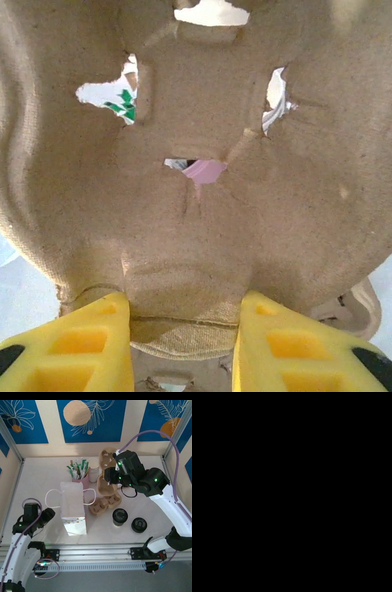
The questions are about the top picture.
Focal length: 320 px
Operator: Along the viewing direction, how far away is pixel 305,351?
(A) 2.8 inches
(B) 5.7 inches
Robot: A
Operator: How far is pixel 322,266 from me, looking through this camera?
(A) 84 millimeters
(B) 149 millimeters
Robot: A
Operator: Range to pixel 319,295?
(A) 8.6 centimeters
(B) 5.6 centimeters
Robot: A
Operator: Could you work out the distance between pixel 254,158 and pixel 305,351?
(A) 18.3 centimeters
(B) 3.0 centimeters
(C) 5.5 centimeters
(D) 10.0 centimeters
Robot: C
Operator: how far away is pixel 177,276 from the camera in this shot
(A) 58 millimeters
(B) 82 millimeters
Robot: B
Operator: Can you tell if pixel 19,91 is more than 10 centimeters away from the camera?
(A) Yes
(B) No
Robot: B
